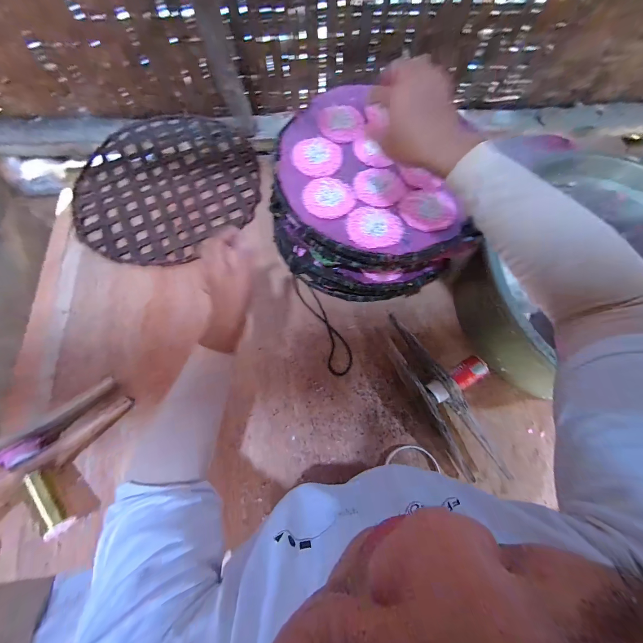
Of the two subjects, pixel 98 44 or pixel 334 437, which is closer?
pixel 334 437

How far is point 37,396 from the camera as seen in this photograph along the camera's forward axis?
1.434 ft

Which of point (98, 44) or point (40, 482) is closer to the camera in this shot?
point (40, 482)

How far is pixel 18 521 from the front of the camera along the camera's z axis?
1.283 ft

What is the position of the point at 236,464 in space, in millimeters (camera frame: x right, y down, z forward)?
(-130, 218, 425)

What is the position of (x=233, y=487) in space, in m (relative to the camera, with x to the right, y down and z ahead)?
(-0.131, 0.247, 0.413)

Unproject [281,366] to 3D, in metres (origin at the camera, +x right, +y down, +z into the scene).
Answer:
(-0.068, 0.077, 0.474)

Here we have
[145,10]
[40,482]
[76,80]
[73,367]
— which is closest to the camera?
[40,482]

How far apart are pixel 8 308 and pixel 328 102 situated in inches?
35.87

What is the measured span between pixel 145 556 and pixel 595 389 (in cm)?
37.5

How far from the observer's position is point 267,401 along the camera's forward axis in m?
0.46

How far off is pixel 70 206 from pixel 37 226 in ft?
1.16

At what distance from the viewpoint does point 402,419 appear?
0.46 m

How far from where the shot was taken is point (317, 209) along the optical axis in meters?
0.42

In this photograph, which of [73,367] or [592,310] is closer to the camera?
[592,310]

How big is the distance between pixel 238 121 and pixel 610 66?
88.6 cm

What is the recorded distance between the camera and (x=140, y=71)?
0.62m

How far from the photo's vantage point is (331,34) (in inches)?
23.29

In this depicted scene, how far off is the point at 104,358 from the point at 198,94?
64.9 centimetres

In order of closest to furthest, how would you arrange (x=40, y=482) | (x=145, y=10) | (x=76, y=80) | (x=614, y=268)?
1. (x=614, y=268)
2. (x=40, y=482)
3. (x=145, y=10)
4. (x=76, y=80)

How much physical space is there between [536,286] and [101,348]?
2.045 ft

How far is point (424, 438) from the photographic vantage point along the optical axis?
1.465 feet

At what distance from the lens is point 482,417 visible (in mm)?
471
